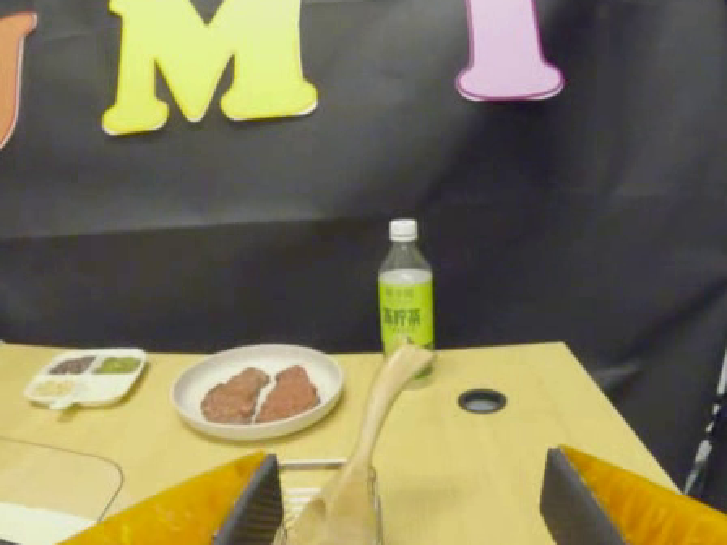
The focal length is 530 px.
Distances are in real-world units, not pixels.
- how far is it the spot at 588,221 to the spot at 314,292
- 44.2 centimeters
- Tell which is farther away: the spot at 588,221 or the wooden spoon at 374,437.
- The spot at 588,221
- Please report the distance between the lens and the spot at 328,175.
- 74.4 centimeters
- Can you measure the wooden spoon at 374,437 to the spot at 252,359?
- 37.7 centimeters
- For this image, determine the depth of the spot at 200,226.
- 75.8 centimeters
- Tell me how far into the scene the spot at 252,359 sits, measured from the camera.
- 65.1 centimeters
